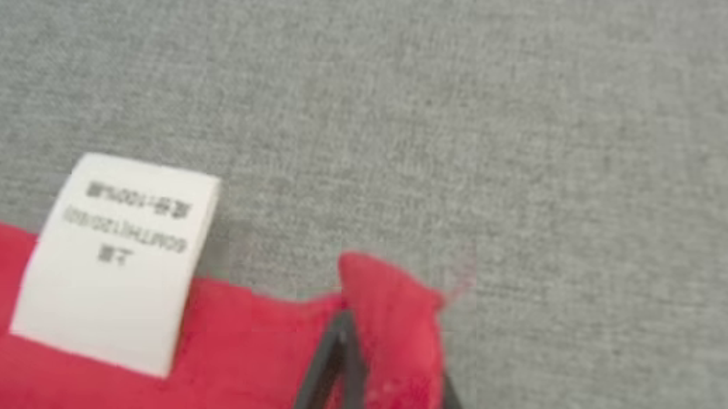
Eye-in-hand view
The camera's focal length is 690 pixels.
Give your best guess for how wide the white care label at column 118, row 263 is. -> 0.9 inches
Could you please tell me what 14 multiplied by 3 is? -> 42
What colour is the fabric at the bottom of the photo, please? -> Red
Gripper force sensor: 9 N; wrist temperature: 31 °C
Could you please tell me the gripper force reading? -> The gripper force reading is 9 N.
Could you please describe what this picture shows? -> A dark gripper is at the edge of a piece of fabric with a printed tag attached, against a textured woven-looking surface.
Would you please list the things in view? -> Cloth, a printed tag, gripper tips, a woven-looking surface
